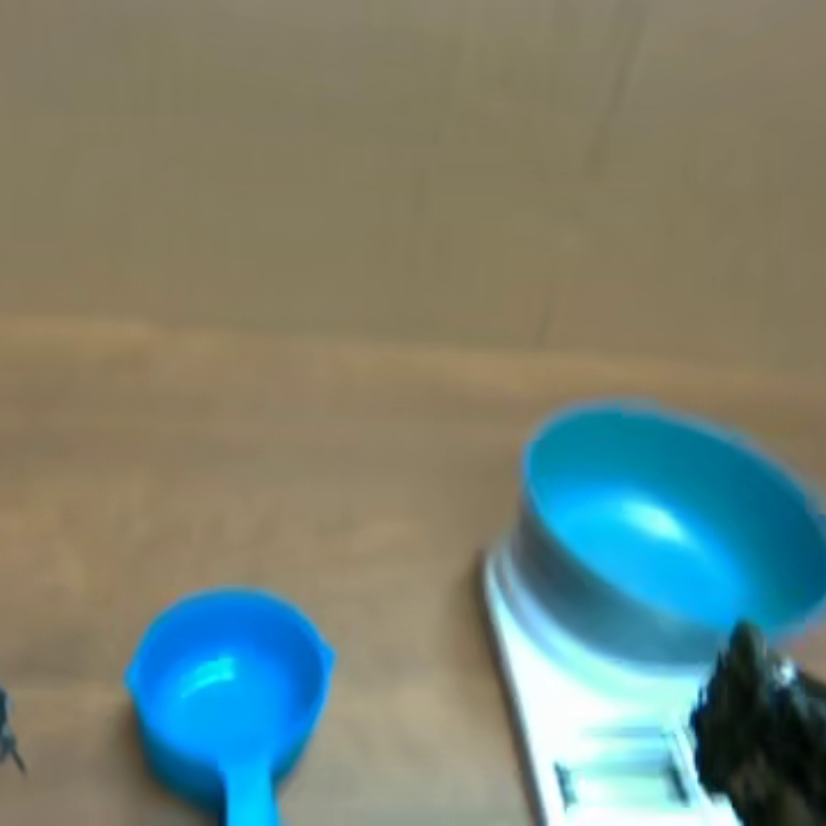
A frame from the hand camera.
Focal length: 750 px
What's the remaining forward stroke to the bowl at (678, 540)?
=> 309 mm
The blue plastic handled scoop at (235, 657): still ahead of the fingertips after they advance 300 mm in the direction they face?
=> no
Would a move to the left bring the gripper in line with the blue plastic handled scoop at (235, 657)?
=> yes
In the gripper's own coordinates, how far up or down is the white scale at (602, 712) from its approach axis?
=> down: 230 mm
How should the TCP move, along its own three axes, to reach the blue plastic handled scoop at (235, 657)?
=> left: 67 mm, down: 204 mm, forward: 214 mm
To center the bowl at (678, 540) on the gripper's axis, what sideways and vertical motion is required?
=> right: 192 mm, down: 200 mm
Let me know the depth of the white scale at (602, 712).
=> 378 mm
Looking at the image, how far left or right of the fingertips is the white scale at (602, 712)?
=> right: 119 mm
